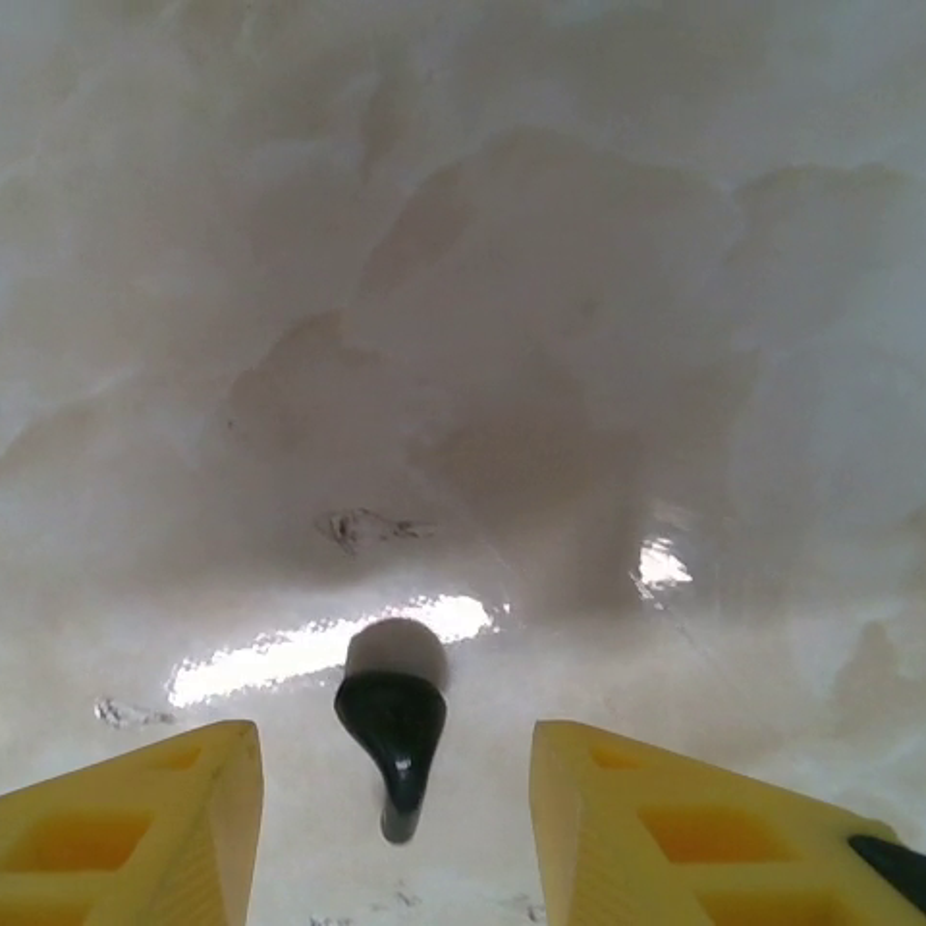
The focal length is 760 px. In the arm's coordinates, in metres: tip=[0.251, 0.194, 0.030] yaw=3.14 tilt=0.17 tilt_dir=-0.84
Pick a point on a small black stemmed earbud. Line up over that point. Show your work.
Small black stemmed earbud: at (392, 724)
Spot straight below the gripper: (407, 693)
Offset right in the image ≈ -0.001 m
Offset up in the image ≈ -0.003 m
Image right, in the arm's axes = (cos(yaw), sin(yaw)) = (cos(3.14), sin(3.14)) = (-1.000, 0.002)
Image up, in the arm's axes = (-sin(yaw), cos(yaw)) = (-0.002, -1.000)
Move = offset right * image right + offset up * image up = -0.001 * (-1.000, 0.002) + (-0.003) * (-0.002, -1.000) = (0.001, 0.003) m
Goal = tip + move = (0.251, 0.194) + (0.001, 0.003) = (0.252, 0.197) m
Length of the move = sqrt(0.001^2 + 0.003^2) = 0.003 m
Already lined up (within 0.02 m)? 0.003 < 0.02, so yes
